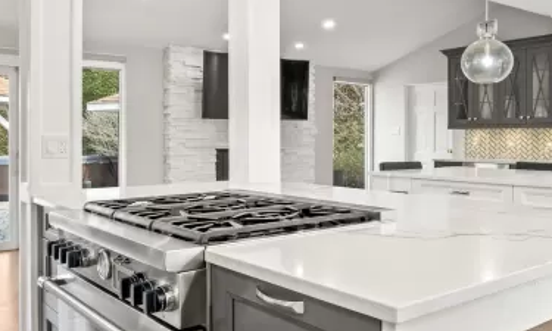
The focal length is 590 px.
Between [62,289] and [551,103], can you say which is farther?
[551,103]

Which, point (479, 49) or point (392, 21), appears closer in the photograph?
point (479, 49)

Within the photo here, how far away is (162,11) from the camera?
6.02 m

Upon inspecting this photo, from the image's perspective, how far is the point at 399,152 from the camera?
842cm

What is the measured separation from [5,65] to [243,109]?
356 cm

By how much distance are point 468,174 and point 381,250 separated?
336 cm

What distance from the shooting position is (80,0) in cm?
296

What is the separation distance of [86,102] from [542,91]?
504 cm

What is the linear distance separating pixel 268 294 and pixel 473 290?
0.42m

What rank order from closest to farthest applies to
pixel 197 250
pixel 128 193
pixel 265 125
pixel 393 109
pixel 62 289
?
pixel 197 250 < pixel 62 289 < pixel 128 193 < pixel 265 125 < pixel 393 109

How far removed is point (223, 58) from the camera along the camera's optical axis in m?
6.79

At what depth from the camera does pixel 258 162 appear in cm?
352

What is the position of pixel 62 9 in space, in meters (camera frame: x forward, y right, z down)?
(2.89, -1.01, -0.75)

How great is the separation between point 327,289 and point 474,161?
6660 mm

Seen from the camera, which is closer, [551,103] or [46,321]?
[46,321]

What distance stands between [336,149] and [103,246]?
690 centimetres

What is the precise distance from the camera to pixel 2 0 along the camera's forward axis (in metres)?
5.37

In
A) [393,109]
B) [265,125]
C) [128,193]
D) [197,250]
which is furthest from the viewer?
[393,109]

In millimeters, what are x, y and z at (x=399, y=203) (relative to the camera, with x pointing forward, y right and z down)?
(2185, 467, 142)

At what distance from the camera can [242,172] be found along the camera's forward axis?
3.51 metres

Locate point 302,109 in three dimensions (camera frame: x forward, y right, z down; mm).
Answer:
(7510, 353, -723)

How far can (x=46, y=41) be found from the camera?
9.33 feet

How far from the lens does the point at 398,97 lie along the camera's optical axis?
8348 mm
